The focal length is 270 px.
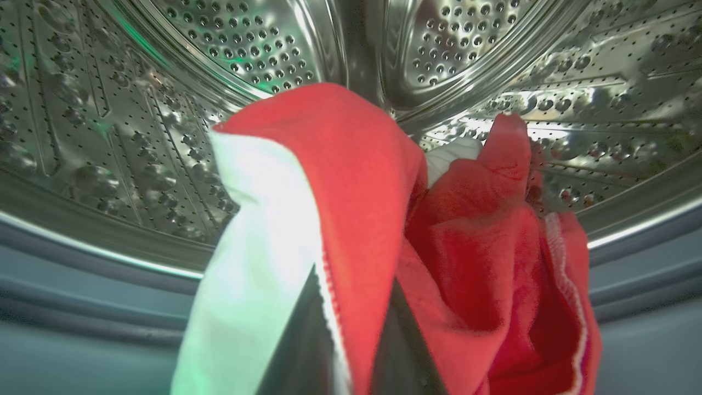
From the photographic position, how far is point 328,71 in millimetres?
340

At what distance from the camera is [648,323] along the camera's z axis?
0.201 m

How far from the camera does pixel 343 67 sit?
339mm

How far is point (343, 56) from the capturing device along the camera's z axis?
32.7 cm
